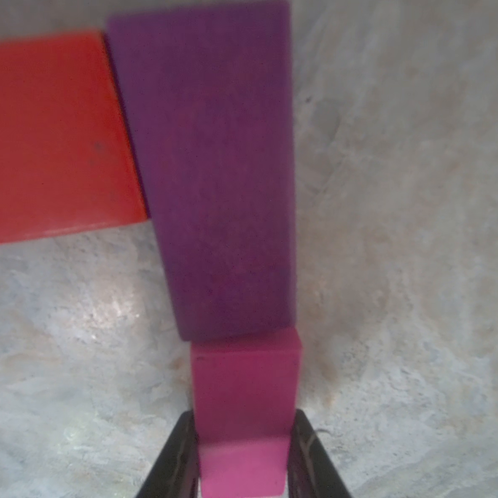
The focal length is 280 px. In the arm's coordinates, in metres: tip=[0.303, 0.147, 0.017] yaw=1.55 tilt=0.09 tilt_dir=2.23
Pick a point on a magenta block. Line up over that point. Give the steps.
Magenta block: pixel (244, 387)
Going straight down, the gripper lands at: (243, 419)
Gap right in the picture ≈ -0.002 m
Gap up in the picture ≈ 0.025 m
Picture right, in the arm's axes = (cos(yaw), sin(yaw)) = (cos(1.55), sin(1.55)) = (0.021, 1.000)
Picture up, in the arm's axes = (-sin(yaw), cos(yaw)) = (-1.000, 0.021)
Move = gap right × picture right + gap up × picture up = -0.002 × (0.021, 1.000) + 0.025 × (-1.000, 0.021) = (-0.025, -0.001) m
Target = tip + move = (0.303, 0.147) + (-0.025, -0.001) = (0.278, 0.146) m
Length of the move = √((-0.025)² + (-0.001)²) = 0.025 m
Lined up already (within 0.02 m)? 0.025 ≥ 0.02, so no
